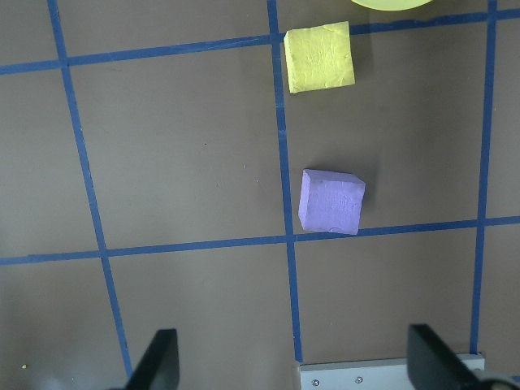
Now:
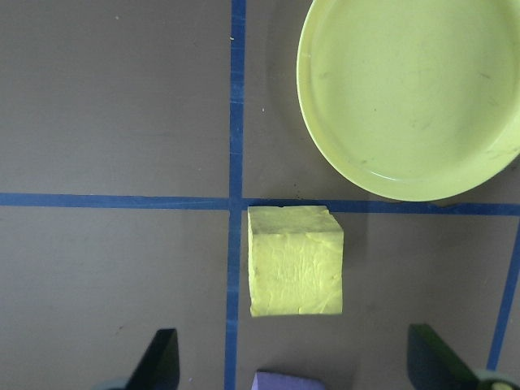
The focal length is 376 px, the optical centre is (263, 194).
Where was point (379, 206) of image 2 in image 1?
[377, 27]
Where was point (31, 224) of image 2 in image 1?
[140, 72]
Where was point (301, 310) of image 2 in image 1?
[326, 85]
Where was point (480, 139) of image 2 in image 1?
out of view
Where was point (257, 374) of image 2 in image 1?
[304, 171]
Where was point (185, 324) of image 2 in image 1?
[248, 137]
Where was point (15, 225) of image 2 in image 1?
[130, 74]
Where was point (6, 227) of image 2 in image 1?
[124, 76]
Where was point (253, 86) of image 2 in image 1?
out of view
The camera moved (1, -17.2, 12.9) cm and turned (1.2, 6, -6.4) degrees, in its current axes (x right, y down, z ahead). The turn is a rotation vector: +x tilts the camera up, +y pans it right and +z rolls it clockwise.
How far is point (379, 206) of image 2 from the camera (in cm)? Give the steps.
Match in image 1: (377, 27)
Lens distortion: small
With the camera's turn undone = (377, 27) rotated by (-1.2, -6, 6.4) degrees = (351, 52)
Parallax in y = 52 - 206 = -154 px
Pixels from centre = 52 - 194 = -142 px
Depth = (focal length * move down - pixels from centre * move ahead) / parallax = (376 * (-17.2) - (-142) * 12.9) / (-154) = (-6467.2 - (-1831.8)) / (-154) = -4635.4 / (-154) = 30.1 cm
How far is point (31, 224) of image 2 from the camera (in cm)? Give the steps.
Match in image 1: (140, 72)
Lens distortion: small
With the camera's turn undone = (140, 72) rotated by (-1.2, -6, 6.4) degrees = (111, 61)
Parallax in y = 61 - 224 = -163 px
Pixels from centre = 61 - 194 = -133 px
Depth = (focal length * move down - pixels from centre * move ahead) / parallax = (376 * (-17.2) - (-133) * 12.9) / (-163) = (-6467.2 - (-1715.7)) / (-163) = -4751.5 / (-163) = 29.2 cm
